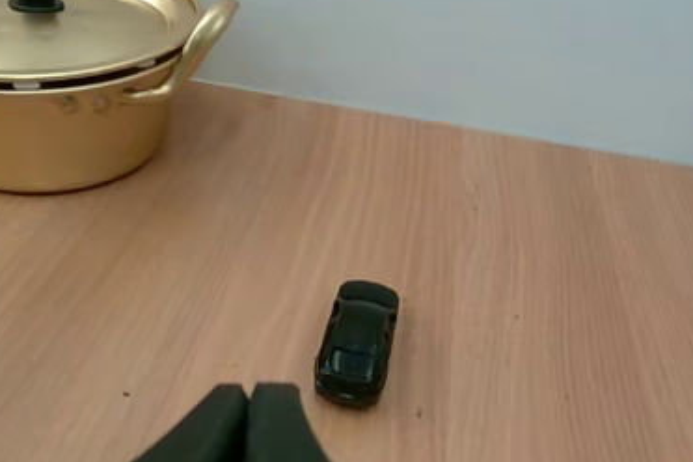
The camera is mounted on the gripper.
estimated depth of the pot (cm) = 32.2
width of the car (cm) = 2.7
